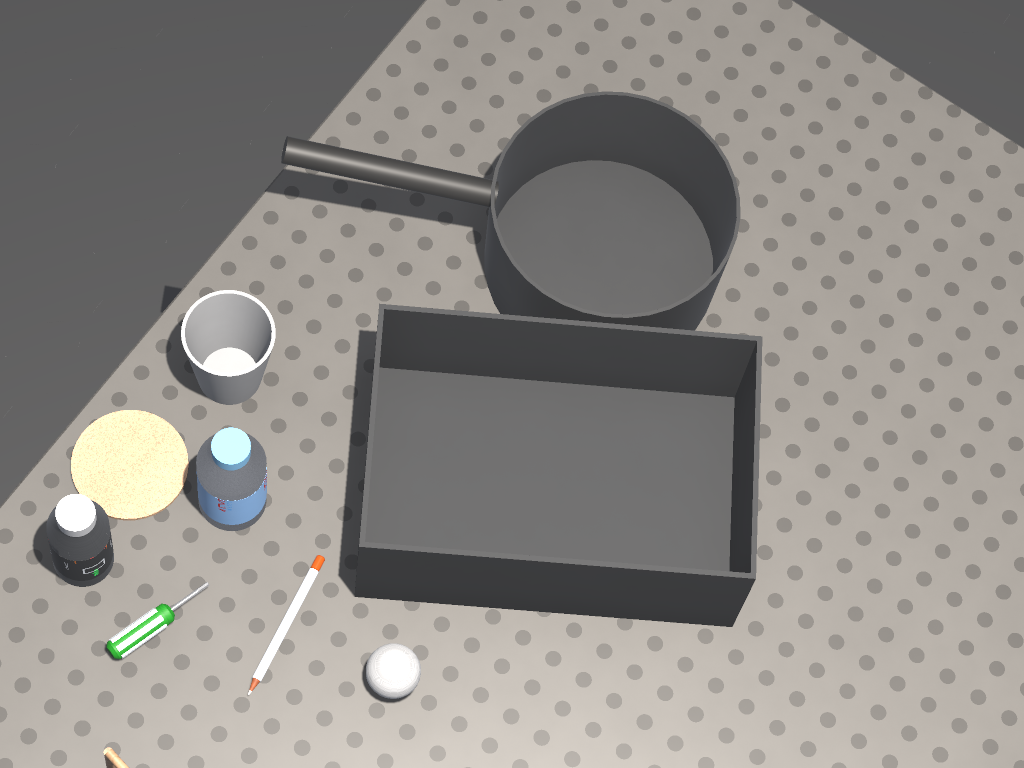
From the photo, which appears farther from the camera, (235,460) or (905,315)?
(905,315)

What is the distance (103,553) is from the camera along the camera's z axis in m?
2.210

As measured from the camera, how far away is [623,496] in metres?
2.316

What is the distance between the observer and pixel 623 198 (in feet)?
7.931

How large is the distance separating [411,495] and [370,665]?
0.157 m

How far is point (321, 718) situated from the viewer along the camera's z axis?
2.230m

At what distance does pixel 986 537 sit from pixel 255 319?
24.18 inches

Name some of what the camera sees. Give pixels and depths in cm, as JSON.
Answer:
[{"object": "ball", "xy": [393, 671], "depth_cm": 220.5}, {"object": "coaster", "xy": [130, 464], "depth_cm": 229.3}]

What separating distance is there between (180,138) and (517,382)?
110.7 cm

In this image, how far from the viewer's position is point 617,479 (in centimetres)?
232.2

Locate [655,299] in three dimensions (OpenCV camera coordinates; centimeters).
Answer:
(11.9, -7.0, 238.4)

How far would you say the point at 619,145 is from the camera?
7.885ft

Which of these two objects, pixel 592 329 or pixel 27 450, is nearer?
pixel 592 329

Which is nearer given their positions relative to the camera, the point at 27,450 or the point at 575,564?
the point at 575,564

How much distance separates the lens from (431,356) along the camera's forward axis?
2315 mm

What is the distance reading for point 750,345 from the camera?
88.92 inches

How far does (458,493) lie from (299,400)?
0.150 metres

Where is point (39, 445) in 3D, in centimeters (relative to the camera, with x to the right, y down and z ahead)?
(-52.2, 6.8, 318.7)
